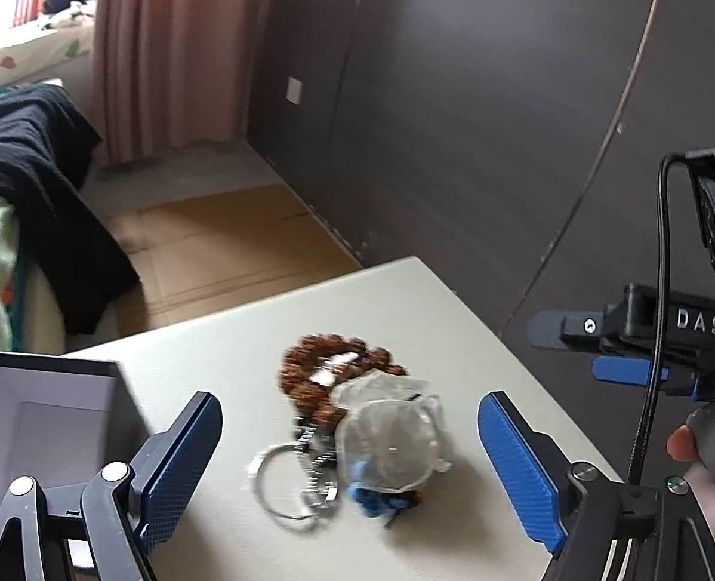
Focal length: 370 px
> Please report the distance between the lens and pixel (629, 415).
50.1 centimeters
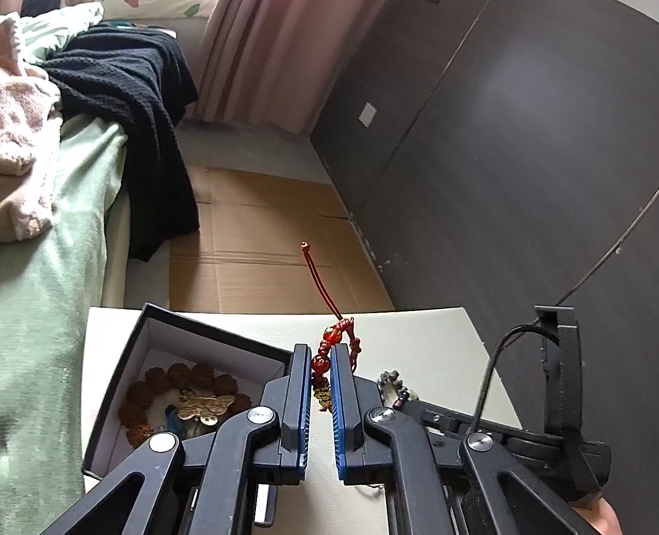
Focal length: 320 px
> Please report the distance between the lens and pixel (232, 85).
120.2 centimeters
